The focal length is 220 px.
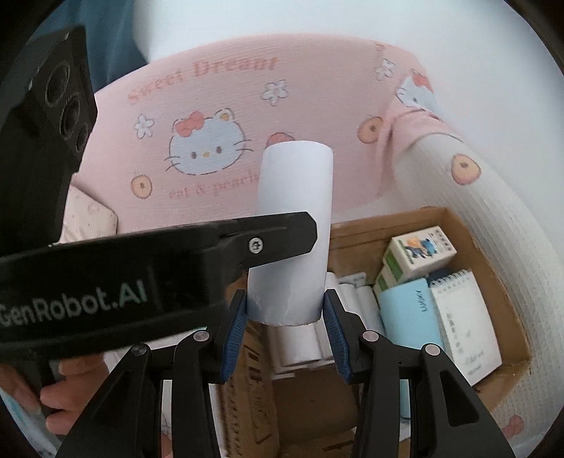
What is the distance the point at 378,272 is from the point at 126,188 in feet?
1.926

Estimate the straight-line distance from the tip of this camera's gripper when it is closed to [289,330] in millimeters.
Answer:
117

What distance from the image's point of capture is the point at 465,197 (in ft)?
0.726

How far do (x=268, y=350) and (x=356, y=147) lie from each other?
436 millimetres

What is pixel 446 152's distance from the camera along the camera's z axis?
25.4 cm

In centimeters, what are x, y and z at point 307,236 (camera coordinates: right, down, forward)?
(1.1, -0.1, 9.8)

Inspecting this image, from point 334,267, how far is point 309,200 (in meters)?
0.170

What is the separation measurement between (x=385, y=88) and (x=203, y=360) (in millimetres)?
530

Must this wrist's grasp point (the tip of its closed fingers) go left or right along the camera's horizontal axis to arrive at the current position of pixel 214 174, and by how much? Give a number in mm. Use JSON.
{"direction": "left", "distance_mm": 158}

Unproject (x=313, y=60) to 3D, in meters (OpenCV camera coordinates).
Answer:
(0.064, -0.369, 0.334)

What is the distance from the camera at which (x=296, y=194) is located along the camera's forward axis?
111mm

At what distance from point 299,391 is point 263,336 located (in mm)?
104

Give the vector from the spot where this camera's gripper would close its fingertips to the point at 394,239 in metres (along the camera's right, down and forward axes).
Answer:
(0.134, -0.036, 0.109)

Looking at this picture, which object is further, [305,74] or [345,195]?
[345,195]

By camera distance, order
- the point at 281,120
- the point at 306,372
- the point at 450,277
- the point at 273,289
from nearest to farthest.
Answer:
the point at 273,289, the point at 450,277, the point at 306,372, the point at 281,120

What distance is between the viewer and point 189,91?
1.137ft

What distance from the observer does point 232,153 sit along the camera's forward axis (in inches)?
17.60

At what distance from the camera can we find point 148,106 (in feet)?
1.128

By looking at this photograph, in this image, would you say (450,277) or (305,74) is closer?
(450,277)

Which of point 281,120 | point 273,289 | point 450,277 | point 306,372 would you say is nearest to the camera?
point 273,289

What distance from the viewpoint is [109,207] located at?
1.504ft

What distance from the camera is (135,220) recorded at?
19.43 inches

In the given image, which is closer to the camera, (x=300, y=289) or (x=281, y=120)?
(x=300, y=289)

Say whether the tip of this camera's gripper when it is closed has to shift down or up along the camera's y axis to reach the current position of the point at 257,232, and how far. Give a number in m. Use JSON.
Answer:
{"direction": "up", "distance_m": 0.039}

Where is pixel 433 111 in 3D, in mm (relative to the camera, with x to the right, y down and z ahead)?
(306, -260, 305)

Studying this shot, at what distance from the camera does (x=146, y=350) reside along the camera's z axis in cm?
6.2

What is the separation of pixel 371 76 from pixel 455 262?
0.401 m
